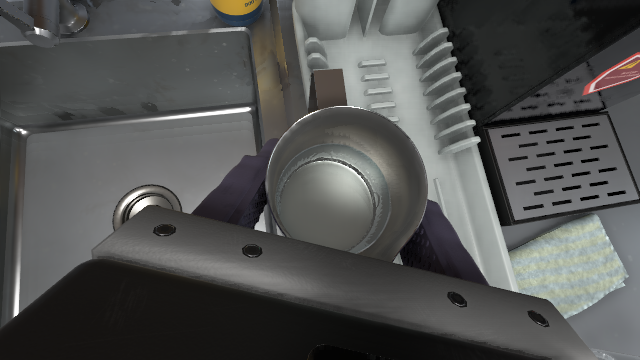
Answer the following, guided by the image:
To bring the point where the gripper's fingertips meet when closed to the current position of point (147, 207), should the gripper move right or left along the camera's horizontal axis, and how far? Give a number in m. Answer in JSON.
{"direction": "left", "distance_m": 0.055}

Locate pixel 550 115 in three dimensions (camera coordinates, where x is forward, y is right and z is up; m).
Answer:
(0.330, 0.263, 0.074)

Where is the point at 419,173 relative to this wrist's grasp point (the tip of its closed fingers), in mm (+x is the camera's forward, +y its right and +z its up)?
(-57, 33, -2)

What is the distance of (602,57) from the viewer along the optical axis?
21.1cm

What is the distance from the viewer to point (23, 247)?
480 millimetres

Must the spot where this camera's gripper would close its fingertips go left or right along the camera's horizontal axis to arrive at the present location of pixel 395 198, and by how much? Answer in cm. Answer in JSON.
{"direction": "right", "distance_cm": 3.0}

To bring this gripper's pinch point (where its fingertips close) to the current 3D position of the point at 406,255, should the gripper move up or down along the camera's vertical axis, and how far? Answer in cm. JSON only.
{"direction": "down", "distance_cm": 4.0}

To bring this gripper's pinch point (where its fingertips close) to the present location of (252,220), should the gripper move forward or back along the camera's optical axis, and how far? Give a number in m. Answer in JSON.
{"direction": "back", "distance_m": 0.064}

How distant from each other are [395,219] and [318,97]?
7.2 cm

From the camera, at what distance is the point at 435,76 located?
0.36 meters

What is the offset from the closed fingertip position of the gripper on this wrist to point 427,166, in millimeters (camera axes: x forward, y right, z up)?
(160, 117, 11)

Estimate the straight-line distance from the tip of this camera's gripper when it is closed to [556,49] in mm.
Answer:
208

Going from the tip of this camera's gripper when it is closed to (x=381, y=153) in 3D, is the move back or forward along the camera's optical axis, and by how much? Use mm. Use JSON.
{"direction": "back", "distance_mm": 30}

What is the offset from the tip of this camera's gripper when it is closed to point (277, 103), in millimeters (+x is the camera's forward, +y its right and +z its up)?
(186, -66, 93)

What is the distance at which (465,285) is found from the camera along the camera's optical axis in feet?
0.25

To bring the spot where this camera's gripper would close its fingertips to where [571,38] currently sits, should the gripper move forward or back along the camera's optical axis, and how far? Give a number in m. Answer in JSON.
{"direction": "forward", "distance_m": 0.033}

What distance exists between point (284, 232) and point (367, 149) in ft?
0.25

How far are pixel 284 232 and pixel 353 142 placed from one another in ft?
0.24

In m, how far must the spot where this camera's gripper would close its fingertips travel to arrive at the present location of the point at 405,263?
0.07

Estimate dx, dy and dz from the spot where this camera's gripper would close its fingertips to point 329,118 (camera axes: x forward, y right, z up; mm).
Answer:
(-50, -7, 24)
